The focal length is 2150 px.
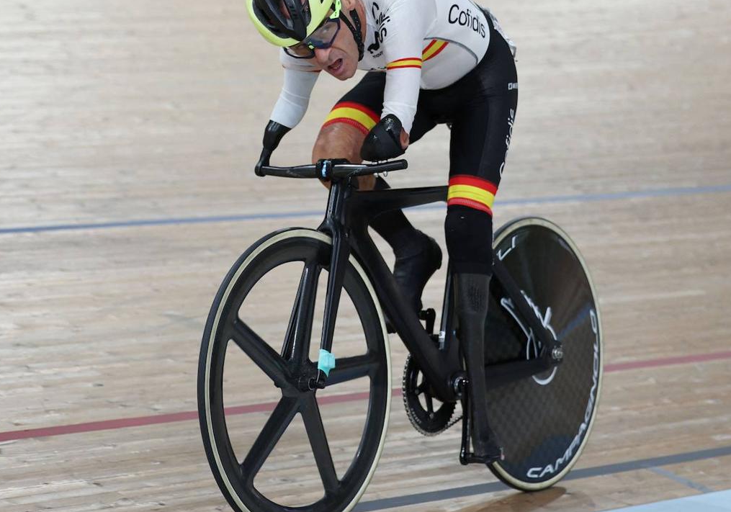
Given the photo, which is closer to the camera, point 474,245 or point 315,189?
point 474,245

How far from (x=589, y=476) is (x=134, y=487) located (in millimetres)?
1176

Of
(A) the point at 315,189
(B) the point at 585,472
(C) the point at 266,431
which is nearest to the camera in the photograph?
(C) the point at 266,431

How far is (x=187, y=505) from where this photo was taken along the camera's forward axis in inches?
199

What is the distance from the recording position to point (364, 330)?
471 centimetres

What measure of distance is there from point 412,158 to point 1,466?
754 cm

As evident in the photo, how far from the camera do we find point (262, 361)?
4.31 metres

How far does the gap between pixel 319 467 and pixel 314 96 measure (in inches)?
372

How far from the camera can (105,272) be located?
29.4 ft

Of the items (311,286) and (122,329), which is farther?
(122,329)

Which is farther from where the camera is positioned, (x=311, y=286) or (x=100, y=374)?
(x=100, y=374)

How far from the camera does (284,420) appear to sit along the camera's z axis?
441cm

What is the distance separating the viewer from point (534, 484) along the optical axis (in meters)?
5.33

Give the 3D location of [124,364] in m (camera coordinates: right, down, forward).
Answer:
(-0.79, 0.35, 7.06)

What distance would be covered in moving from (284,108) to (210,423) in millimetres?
923

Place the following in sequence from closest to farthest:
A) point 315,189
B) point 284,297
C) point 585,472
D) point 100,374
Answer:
point 585,472 → point 100,374 → point 284,297 → point 315,189

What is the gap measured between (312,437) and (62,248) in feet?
16.9

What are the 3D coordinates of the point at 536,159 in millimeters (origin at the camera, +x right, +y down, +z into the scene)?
(1028, -579, 12885)

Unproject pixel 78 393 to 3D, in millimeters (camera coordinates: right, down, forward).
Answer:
(-868, 416, 6520)

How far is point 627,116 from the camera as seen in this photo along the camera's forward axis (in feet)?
47.0

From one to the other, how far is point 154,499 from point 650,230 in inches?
231

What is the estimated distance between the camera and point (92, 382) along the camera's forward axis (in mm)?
6707

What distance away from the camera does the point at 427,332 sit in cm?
500
